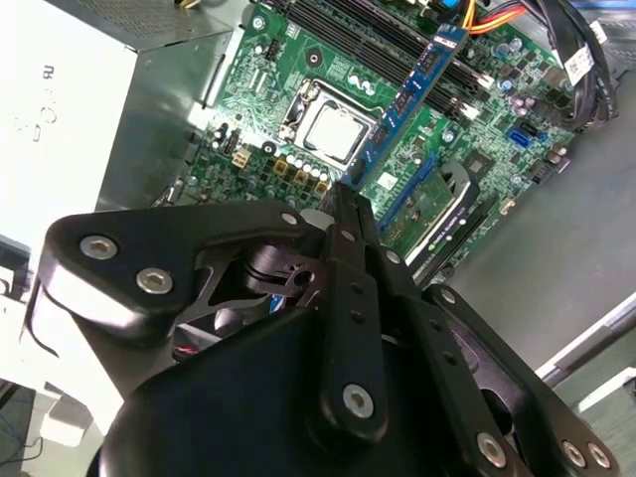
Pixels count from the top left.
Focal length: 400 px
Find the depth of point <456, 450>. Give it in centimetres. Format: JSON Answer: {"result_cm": 6.5}
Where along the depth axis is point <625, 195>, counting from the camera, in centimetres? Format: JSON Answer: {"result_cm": 23.3}
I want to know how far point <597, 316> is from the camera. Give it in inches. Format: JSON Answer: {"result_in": 7.5}
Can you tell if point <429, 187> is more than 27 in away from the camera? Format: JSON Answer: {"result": false}
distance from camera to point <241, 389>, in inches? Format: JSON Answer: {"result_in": 2.6}
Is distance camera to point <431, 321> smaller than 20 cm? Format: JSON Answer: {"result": true}
